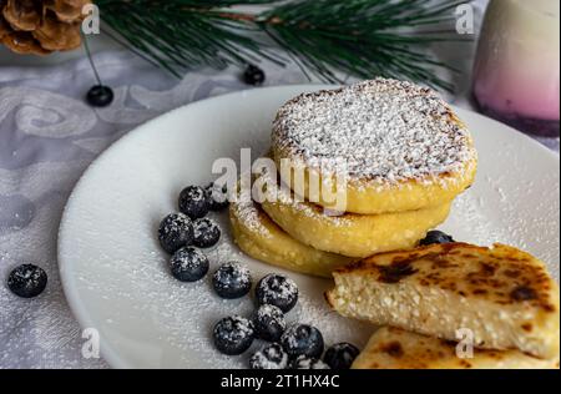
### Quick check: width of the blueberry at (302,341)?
About 1.4 centimetres.

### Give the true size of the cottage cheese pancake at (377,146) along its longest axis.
About 7.4 centimetres.

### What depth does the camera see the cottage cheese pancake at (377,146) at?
About 39.5 centimetres.

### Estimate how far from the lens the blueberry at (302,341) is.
About 36.2 centimetres.

